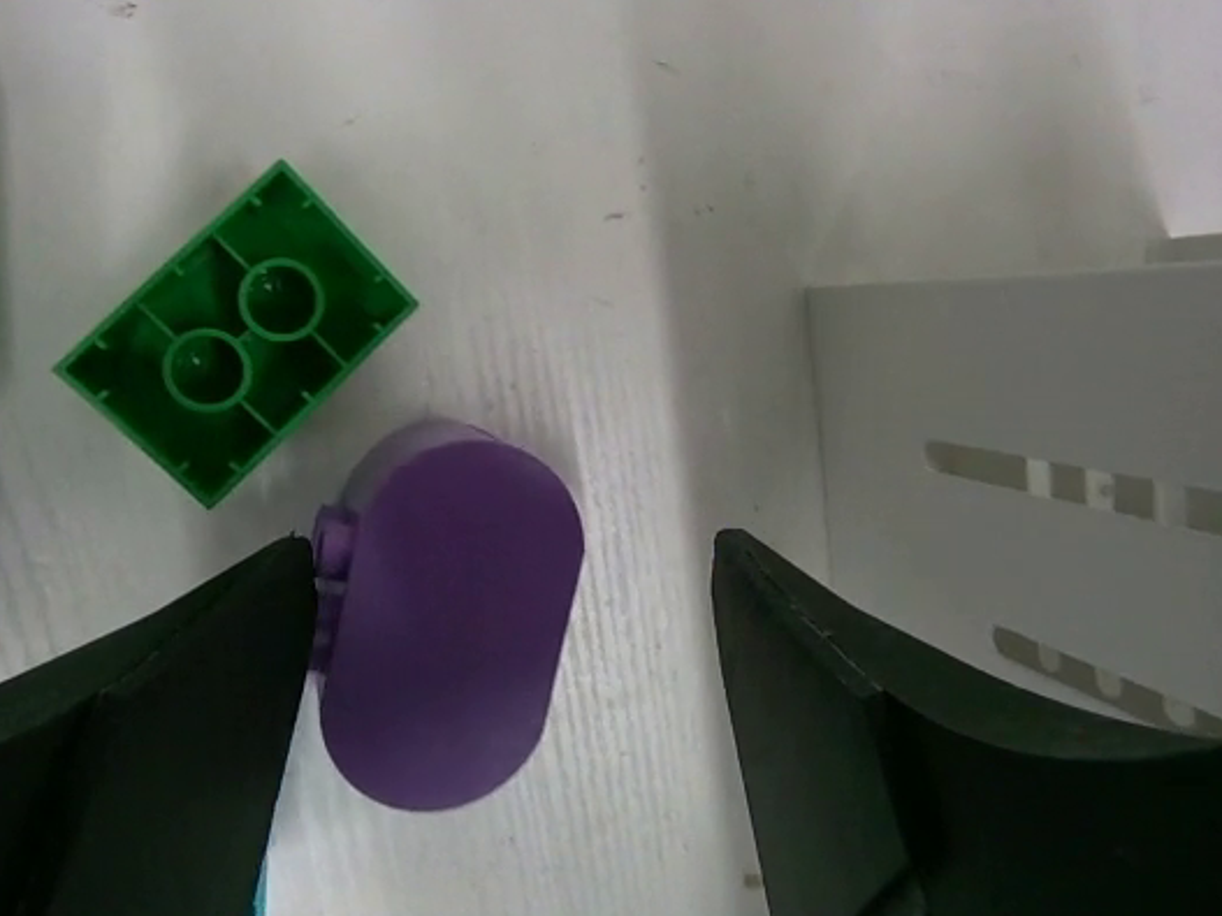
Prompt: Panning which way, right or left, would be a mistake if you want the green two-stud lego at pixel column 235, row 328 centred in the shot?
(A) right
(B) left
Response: A

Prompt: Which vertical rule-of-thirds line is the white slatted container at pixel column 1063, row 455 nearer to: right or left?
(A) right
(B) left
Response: A

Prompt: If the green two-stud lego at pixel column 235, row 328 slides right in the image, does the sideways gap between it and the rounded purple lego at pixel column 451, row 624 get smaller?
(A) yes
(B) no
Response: A

